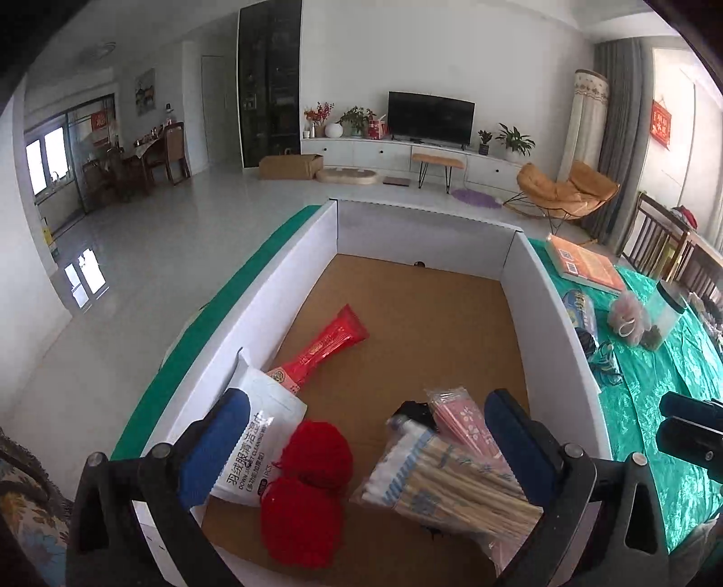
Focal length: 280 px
In this picture, how far from the camera is pixel column 160, row 390 in m? Use a full sentence. Looking through the camera, pixel column 160, row 390 is about 0.22 m away.
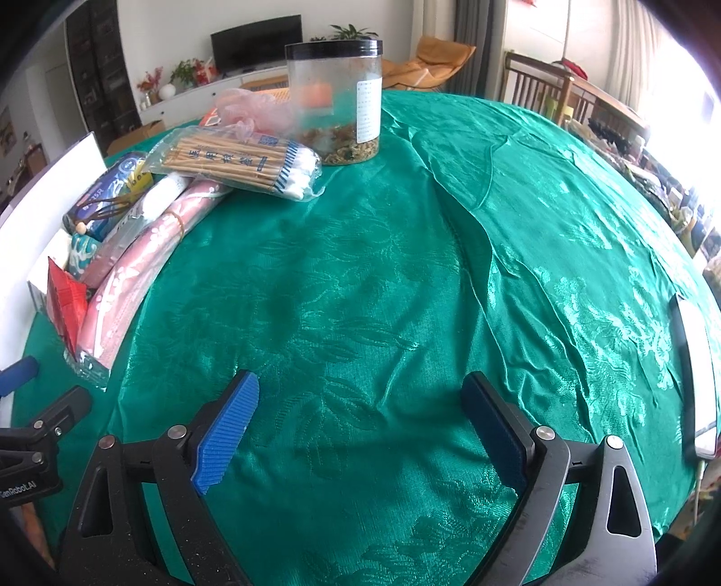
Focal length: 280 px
In this picture, how far from the camera is pixel column 188, row 389 in m? Use a full sentence. Looking through the camera, pixel column 188, row 389 is about 0.11 m away.
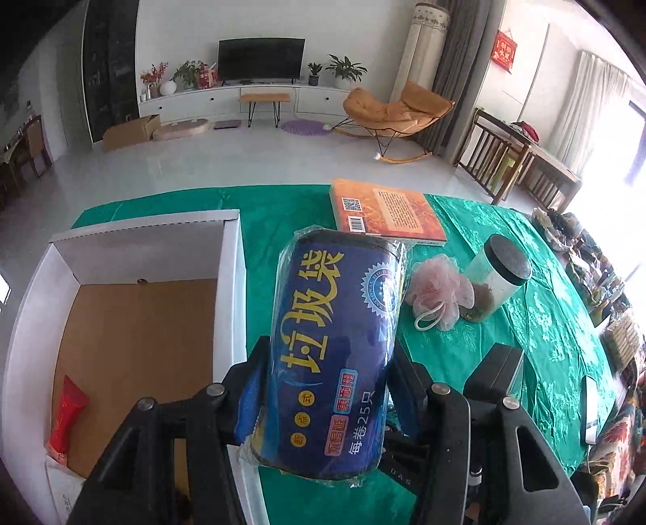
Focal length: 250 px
In this picture, how far from the camera is pixel column 275, row 118 in m? Use a full sentence. Looking through the camera, pixel column 275, row 118 is about 2.07 m away.
